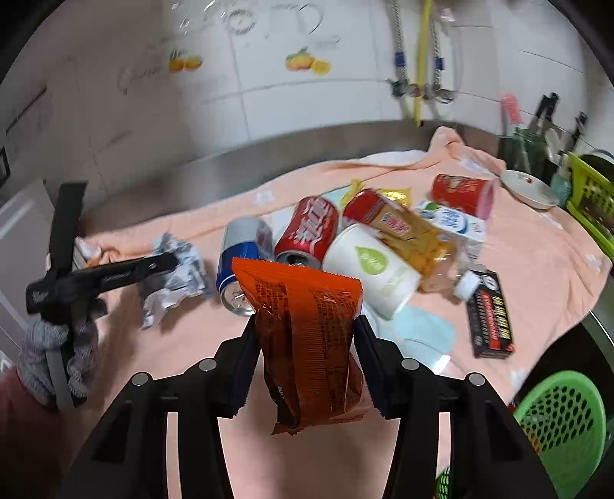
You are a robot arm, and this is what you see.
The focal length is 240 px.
Between the spot at pixel [457, 248] and the spot at pixel [265, 82], which is nearer the lens? -> spot at pixel [457, 248]
The spot at pixel [420, 378] — depth (millimeters)? Digits only. -> 66
What's the z-distance of the spot at pixel [104, 288] from the camera (millimeters)? Digits only. -> 138
I'm wondering how far the spot at pixel [233, 243] is from the spot at pixel [175, 333]. In millimeters, please. Digits only. -> 127
